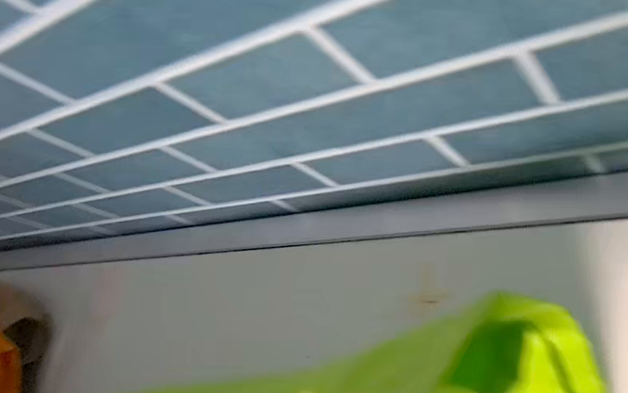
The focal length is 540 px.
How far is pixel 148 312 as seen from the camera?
47.1 cm

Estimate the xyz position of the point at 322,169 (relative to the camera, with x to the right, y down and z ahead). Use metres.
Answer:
(0.008, -0.012, 0.321)

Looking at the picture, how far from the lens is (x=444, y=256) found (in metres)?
0.293

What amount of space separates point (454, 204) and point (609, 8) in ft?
0.510

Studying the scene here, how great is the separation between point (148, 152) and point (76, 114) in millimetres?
42

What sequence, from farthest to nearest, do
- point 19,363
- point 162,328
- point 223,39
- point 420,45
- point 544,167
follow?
point 19,363, point 162,328, point 544,167, point 223,39, point 420,45

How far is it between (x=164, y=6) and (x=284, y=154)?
0.111 m

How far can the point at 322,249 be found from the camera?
360mm

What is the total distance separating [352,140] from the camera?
0.923ft

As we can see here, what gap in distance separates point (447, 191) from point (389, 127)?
0.228ft

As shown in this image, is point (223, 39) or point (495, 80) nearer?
point (495, 80)

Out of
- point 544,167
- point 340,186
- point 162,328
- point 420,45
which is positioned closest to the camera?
point 420,45

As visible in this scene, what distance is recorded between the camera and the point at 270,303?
378 millimetres

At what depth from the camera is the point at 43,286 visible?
61.7 cm

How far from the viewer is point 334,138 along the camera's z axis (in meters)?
0.283

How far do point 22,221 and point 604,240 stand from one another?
51.3 cm

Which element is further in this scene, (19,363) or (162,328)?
(19,363)

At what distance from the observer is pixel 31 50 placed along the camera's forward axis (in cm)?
27.0

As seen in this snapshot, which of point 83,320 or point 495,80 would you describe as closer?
point 495,80

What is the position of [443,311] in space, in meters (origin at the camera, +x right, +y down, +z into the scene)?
(0.071, 0.059, 0.282)

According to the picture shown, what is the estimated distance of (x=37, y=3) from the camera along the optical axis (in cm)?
23.5

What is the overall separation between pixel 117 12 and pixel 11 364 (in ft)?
1.358

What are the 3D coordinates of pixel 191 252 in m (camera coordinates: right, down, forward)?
(-0.093, 0.046, 0.458)
